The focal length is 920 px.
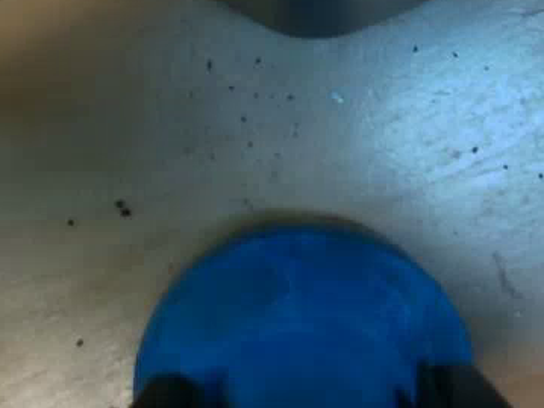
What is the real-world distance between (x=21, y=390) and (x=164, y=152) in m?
0.044

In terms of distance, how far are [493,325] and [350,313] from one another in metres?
0.036

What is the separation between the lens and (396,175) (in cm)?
13.9

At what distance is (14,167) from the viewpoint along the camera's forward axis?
5.42 inches

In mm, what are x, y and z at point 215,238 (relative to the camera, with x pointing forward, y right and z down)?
(140, -9, 5)

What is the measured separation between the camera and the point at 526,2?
0.134 m

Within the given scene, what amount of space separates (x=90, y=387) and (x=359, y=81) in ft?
0.209

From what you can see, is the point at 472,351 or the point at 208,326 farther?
the point at 472,351

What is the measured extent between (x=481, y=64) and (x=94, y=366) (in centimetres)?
7.5

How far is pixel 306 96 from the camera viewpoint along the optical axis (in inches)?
5.37

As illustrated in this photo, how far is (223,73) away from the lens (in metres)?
0.136

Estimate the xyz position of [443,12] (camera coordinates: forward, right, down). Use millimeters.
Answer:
(134, 25, -28)

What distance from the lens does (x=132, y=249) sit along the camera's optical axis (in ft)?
0.461

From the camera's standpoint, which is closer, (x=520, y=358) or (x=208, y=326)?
(x=208, y=326)

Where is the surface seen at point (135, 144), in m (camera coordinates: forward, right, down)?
(0.137, -0.020, -0.009)

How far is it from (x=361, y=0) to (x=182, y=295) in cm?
5.0

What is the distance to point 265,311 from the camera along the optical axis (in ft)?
0.394

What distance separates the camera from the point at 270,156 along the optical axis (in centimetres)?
13.8

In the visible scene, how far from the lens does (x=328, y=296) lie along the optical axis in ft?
0.398

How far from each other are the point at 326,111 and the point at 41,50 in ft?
0.139
